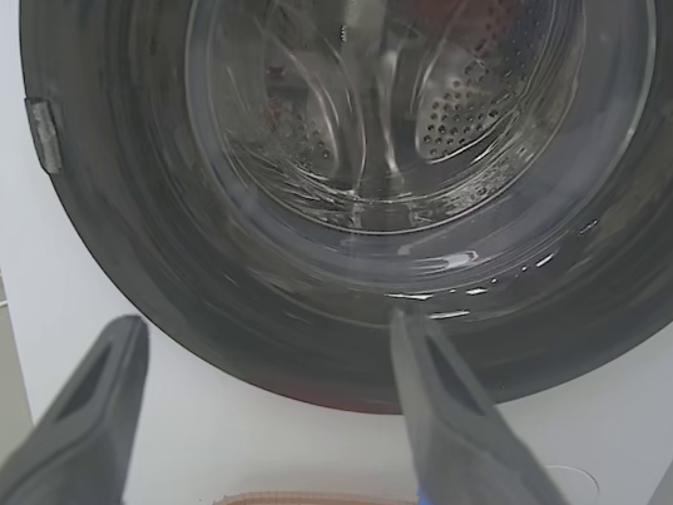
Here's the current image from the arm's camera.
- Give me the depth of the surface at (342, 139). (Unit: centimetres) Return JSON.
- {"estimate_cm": 47.6}
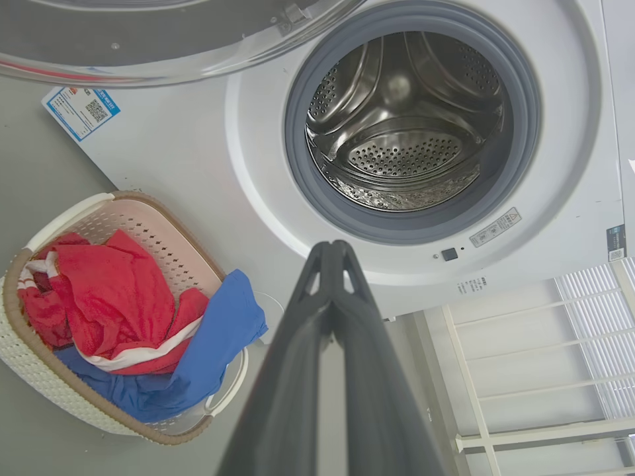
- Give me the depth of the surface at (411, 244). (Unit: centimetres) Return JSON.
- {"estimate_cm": 54.2}
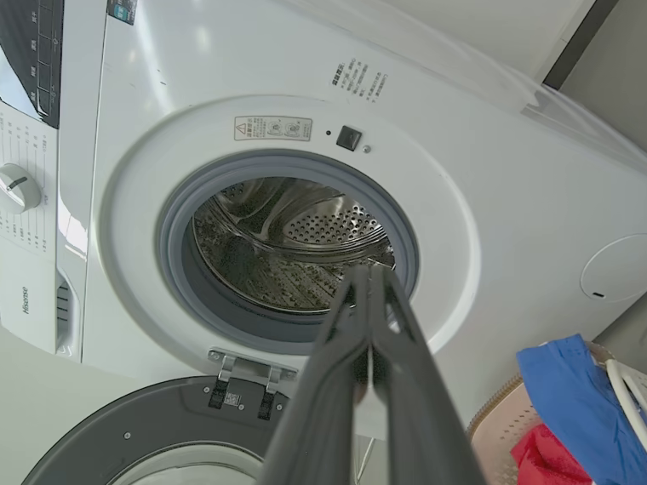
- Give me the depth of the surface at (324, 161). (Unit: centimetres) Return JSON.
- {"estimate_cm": 47.4}
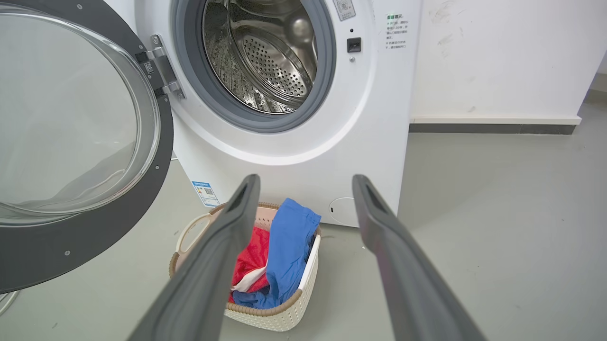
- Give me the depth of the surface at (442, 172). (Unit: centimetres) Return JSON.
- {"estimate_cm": 80.5}
